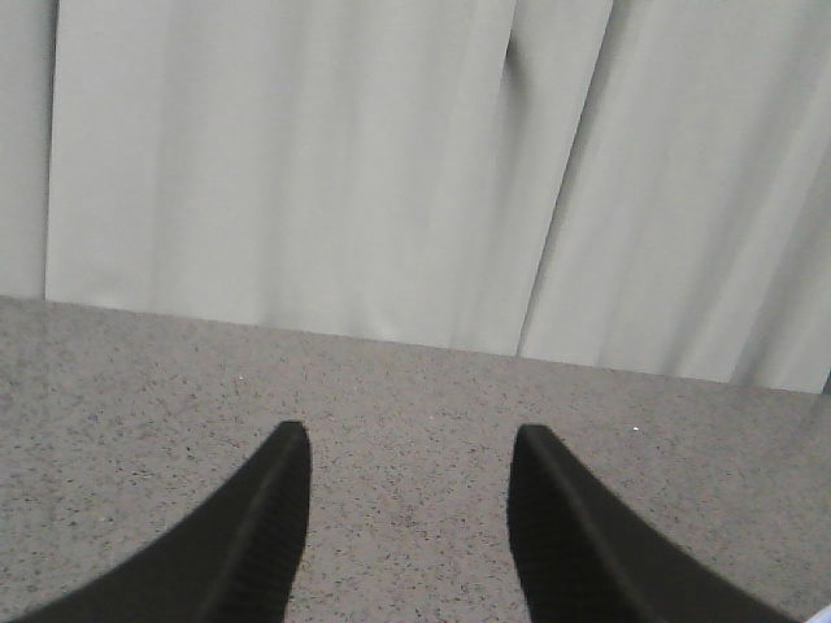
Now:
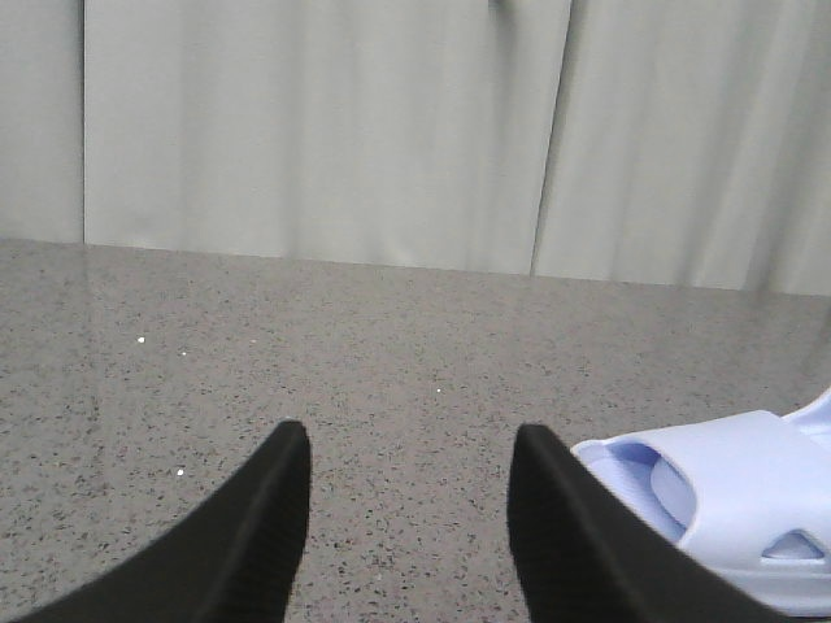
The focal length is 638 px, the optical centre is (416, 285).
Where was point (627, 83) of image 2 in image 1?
[638, 175]
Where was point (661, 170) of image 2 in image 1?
[662, 258]
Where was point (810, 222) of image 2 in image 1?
[805, 321]
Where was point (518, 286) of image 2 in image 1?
[503, 373]
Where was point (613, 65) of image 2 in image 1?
[626, 156]
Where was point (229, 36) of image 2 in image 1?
[218, 98]
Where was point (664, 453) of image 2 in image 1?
out of view
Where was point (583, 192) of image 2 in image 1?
[580, 279]
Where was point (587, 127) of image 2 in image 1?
[591, 216]
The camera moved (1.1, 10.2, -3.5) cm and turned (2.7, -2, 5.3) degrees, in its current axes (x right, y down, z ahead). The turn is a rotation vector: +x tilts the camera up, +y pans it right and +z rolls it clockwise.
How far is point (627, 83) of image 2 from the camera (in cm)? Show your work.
Same point in image 1: (638, 175)
Lens distortion: small
Without the rotation = (638, 175) rotated by (-2.7, 2, -5.3) degrees = (652, 183)
Parallax in y = 183 - 83 = 100 px
Pixels from centre = 183 - 285 = -102 px
Depth = (focal length * move down - pixels from centre * move ahead) / parallax = (638 * 10.2 - (-102) * (-3.5)) / 100 = (6507.6 - 357) / 100 = 6150.6 / 100 = 61.5 cm
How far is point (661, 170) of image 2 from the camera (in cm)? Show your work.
Same point in image 1: (662, 258)
Lens distortion: small
Without the rotation = (662, 258) rotated by (-2.7, 2, -5.3) degrees = (685, 264)
Parallax in y = 264 - 170 = 94 px
Pixels from centre = 264 - 285 = -21 px
Depth = (focal length * move down - pixels from centre * move ahead) / parallax = (638 * 10.2 - (-21) * (-3.5)) / 94 = (6507.6 - 73.5) / 94 = 6434.1 / 94 = 68.4 cm
